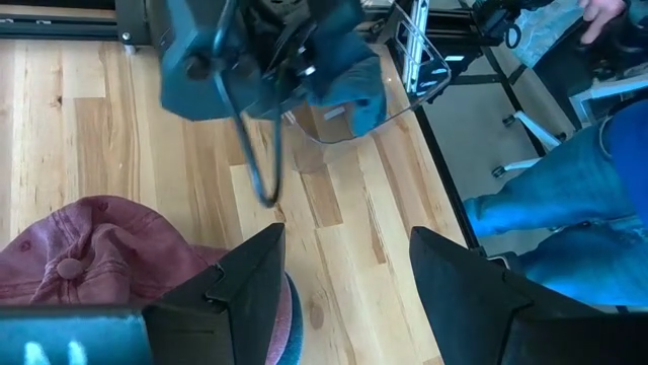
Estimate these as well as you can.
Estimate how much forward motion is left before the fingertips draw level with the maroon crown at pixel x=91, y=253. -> Around 134 mm to go.
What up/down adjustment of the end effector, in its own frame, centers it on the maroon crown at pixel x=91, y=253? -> It's 88 mm down in the gripper's frame.
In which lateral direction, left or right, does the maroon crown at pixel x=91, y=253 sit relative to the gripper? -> I'm going with left.
